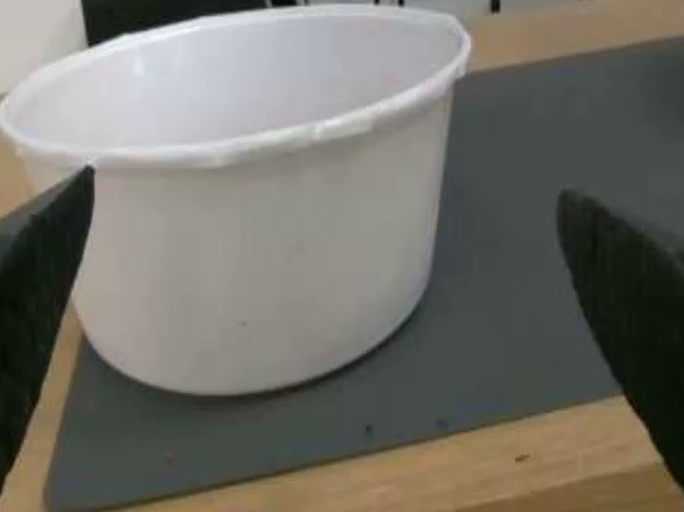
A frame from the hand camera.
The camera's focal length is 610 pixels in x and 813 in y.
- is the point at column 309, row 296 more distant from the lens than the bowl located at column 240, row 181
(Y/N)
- Y
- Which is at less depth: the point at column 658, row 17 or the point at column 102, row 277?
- The point at column 102, row 277, it seems.
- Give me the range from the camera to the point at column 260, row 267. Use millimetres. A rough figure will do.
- The depth is 220 millimeters.
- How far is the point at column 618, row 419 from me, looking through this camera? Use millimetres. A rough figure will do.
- It's roughly 238 millimeters from the lens.
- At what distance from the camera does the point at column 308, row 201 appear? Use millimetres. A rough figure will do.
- 214 millimeters or so.
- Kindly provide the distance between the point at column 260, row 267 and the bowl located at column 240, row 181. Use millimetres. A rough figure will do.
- Just about 29 millimeters.
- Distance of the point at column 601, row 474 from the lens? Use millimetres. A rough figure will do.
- The point at column 601, row 474 sits about 221 millimeters away.
